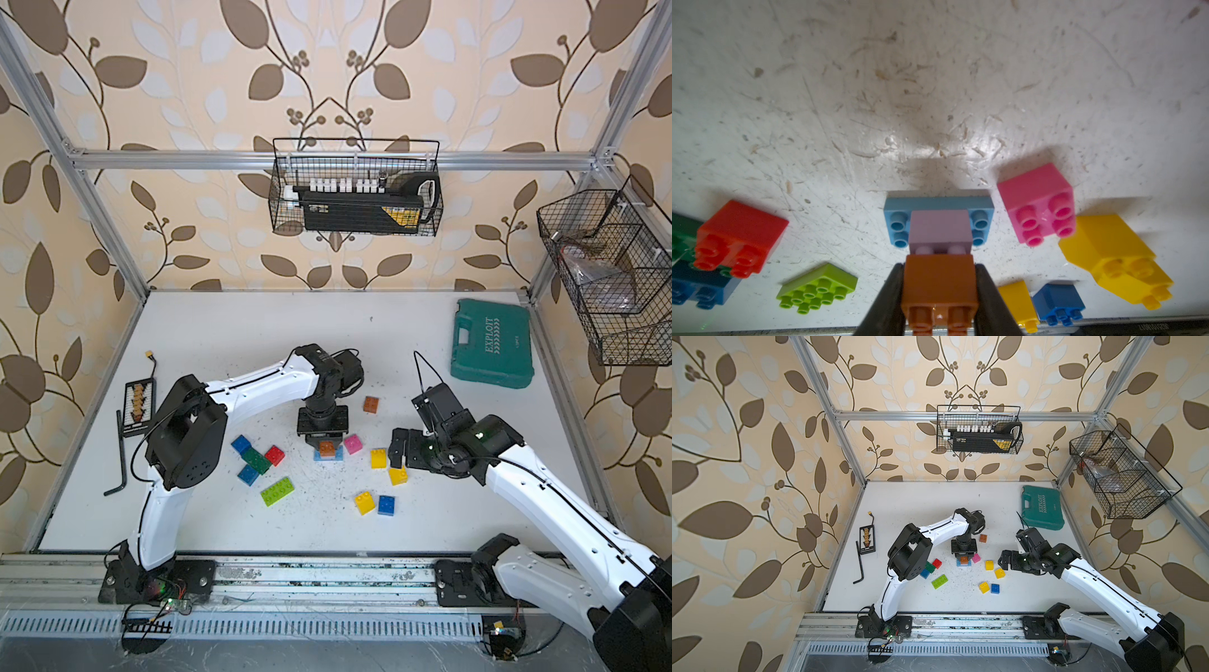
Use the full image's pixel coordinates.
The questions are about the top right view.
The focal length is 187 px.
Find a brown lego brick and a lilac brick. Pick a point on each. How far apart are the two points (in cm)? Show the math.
Brown lego brick: at (941, 285), depth ~ 7.3 cm
Lilac brick: at (939, 229), depth ~ 9.3 cm
Gap in the image plane ~ 1.4 cm
Depth gap = 9.3 - 7.3 = 2.0 cm
Straight-line distance = sqrt(gap in the image plane**2 + depth gap**2) = sqrt(1.4**2 + 2.0**2) = 2.4 cm
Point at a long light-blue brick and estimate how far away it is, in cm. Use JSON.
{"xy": [896, 217], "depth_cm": 10.5}
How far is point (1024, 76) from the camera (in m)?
0.075
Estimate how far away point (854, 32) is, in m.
0.065
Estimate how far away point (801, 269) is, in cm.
15.1
